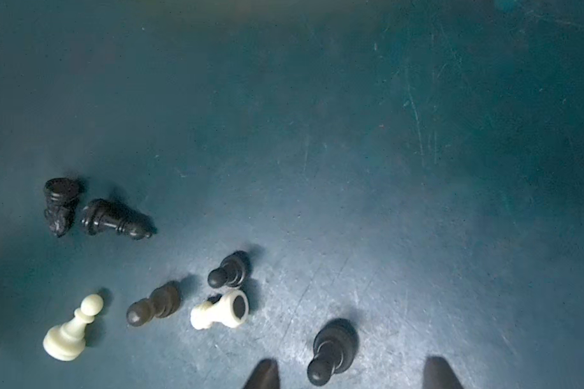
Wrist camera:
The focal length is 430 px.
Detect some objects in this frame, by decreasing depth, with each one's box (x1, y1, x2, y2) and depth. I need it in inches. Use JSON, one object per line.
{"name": "black chess piece", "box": [43, 178, 81, 237], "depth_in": 10.0}
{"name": "white chess piece", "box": [43, 294, 103, 361], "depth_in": 9.7}
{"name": "black chess piece", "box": [82, 198, 154, 240], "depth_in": 9.7}
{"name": "black chess piece", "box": [126, 282, 181, 327], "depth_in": 9.4}
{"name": "black chess piece", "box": [207, 251, 251, 291], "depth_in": 9.1}
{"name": "white chess piece", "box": [190, 289, 249, 330], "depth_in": 8.7}
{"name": "black chess piece", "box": [307, 318, 358, 386], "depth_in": 8.3}

